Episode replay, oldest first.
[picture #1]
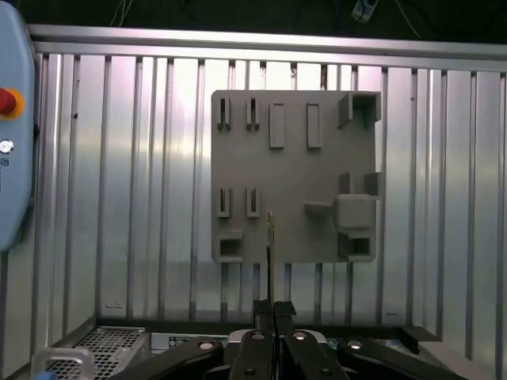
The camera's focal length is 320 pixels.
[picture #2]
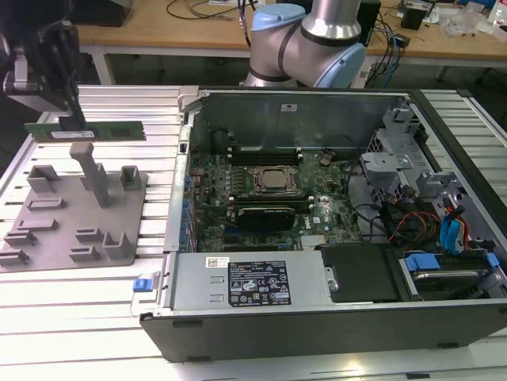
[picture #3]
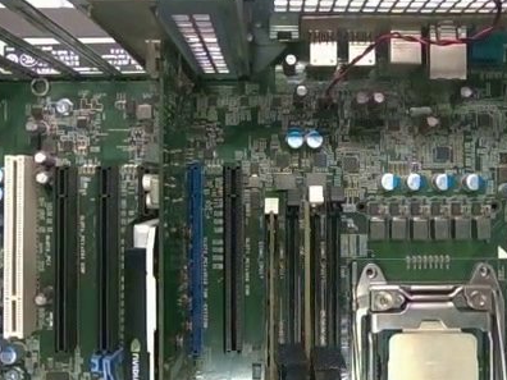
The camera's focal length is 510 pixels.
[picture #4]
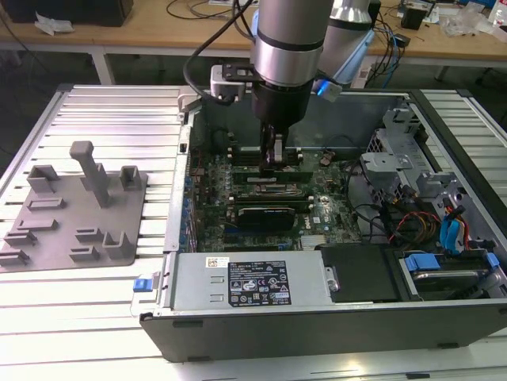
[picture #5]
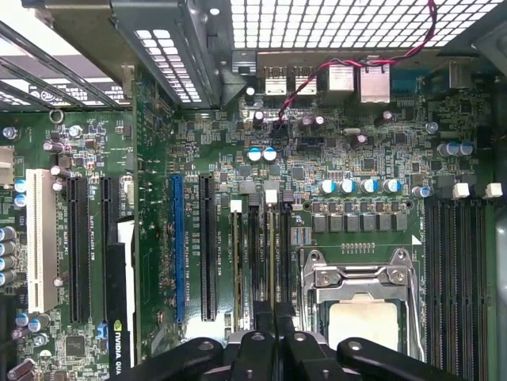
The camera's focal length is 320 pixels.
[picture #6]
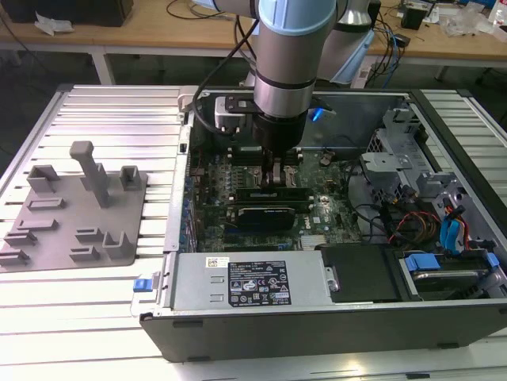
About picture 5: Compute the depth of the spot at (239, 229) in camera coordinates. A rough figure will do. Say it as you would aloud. twenty centimetres
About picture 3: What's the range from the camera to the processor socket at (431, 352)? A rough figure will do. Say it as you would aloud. twenty-four centimetres
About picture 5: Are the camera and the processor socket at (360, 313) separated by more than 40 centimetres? no
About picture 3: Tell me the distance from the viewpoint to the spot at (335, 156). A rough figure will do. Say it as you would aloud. twenty-five centimetres
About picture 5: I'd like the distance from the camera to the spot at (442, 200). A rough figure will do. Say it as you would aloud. nineteen centimetres
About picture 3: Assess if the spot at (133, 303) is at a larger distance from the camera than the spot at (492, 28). no
